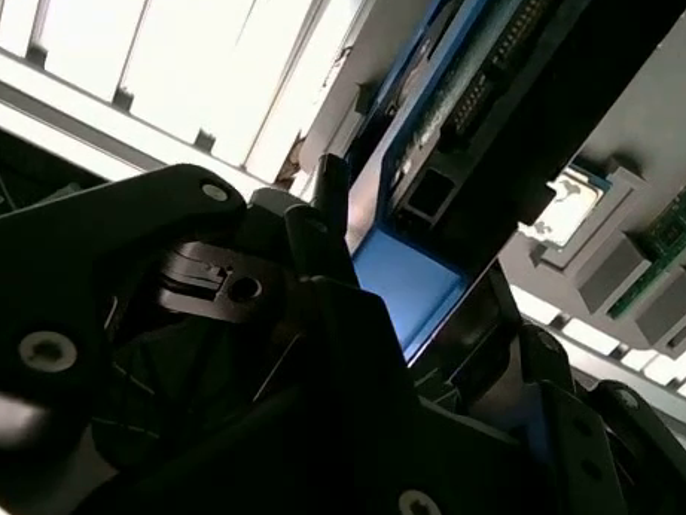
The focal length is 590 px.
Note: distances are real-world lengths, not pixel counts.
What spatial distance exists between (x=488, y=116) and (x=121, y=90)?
0.209 meters

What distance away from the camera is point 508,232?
10.9cm

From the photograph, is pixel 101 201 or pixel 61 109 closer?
pixel 101 201

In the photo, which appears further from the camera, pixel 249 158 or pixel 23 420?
pixel 249 158

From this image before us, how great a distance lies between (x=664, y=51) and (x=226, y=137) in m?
0.186

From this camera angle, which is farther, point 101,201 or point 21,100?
point 21,100

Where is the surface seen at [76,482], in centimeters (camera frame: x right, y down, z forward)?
(-3.0, 2.5, 6.5)

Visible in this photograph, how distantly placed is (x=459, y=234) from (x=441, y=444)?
0.137ft

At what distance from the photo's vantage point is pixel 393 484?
0.066 metres

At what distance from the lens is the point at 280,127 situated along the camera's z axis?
26.5 cm

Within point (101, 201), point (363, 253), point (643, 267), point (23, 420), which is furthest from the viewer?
point (643, 267)

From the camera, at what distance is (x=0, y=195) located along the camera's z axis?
4.005 ft

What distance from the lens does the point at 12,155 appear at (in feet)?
3.867

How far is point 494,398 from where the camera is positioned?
113mm

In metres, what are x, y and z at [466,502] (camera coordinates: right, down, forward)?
(0.016, 0.033, 0.077)

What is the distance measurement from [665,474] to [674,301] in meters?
0.196

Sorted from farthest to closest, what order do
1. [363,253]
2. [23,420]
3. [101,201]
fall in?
[363,253]
[101,201]
[23,420]

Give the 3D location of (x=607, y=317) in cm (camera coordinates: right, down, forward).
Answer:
(12.1, 2.7, 26.4)

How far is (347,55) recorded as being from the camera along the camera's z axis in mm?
246

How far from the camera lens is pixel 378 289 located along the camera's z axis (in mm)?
118

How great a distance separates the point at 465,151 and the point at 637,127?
0.583 ft

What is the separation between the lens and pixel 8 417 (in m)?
0.061

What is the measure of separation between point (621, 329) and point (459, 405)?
0.690 feet
